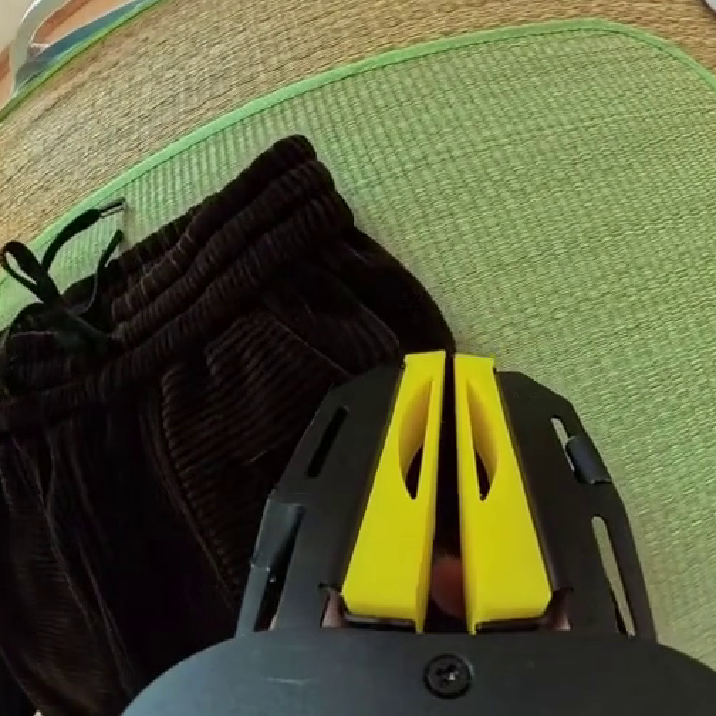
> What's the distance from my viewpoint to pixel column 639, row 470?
around 5.3 inches
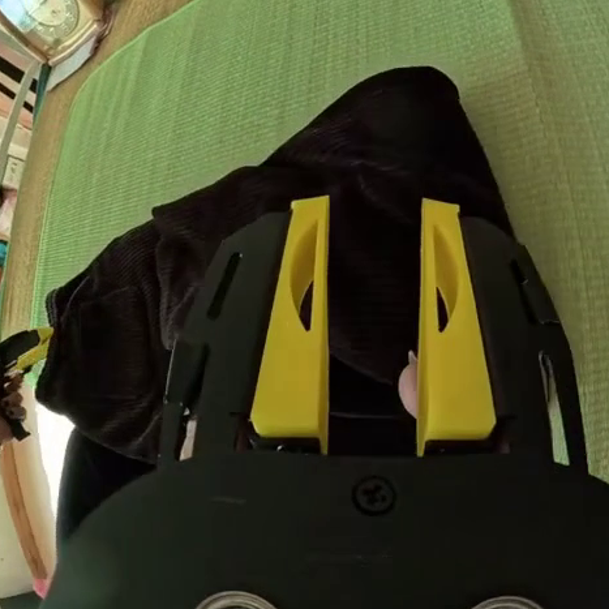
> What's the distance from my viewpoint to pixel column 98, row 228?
around 20.9 inches
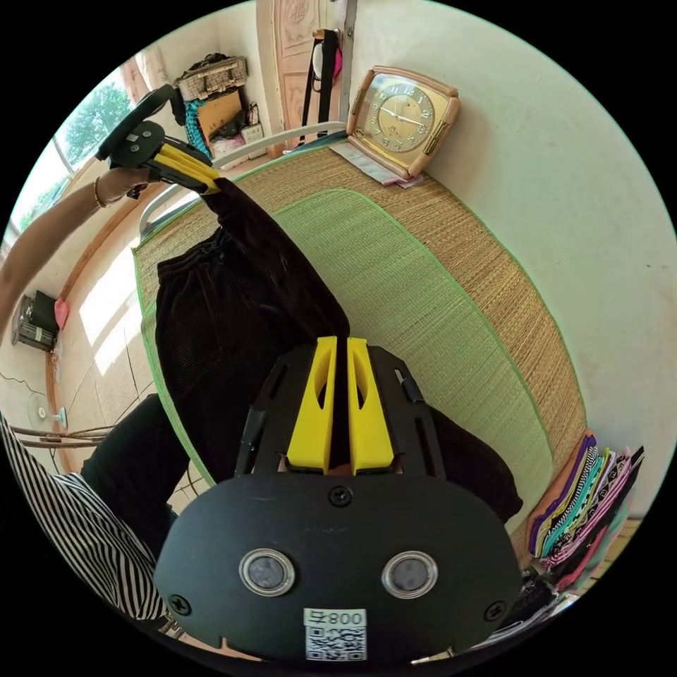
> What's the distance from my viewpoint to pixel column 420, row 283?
around 14.8 inches
